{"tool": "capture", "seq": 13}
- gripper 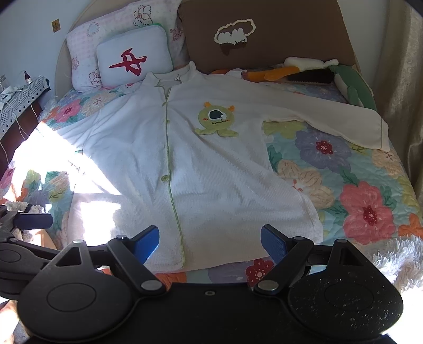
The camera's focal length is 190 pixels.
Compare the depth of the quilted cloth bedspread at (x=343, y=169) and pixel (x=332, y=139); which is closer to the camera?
quilted cloth bedspread at (x=343, y=169)
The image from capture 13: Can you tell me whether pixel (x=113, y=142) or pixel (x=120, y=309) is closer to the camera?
pixel (x=120, y=309)
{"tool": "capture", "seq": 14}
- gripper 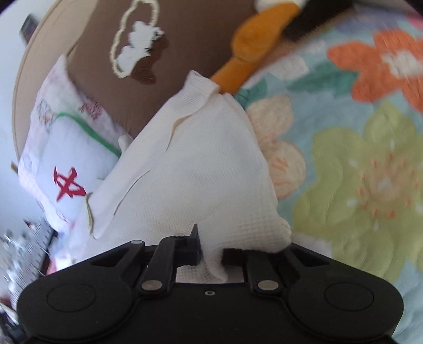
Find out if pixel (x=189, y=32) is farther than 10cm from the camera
Yes
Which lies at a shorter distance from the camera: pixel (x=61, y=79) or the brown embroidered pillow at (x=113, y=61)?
brown embroidered pillow at (x=113, y=61)
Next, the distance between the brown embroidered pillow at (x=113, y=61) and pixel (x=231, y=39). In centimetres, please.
20.8
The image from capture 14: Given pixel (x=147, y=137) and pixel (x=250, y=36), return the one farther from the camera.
pixel (x=147, y=137)
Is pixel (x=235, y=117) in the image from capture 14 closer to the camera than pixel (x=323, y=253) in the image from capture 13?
No
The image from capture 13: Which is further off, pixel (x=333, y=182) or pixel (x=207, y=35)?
pixel (x=207, y=35)
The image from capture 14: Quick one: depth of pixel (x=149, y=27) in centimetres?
22.8
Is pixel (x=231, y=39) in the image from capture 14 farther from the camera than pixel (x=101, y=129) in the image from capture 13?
No
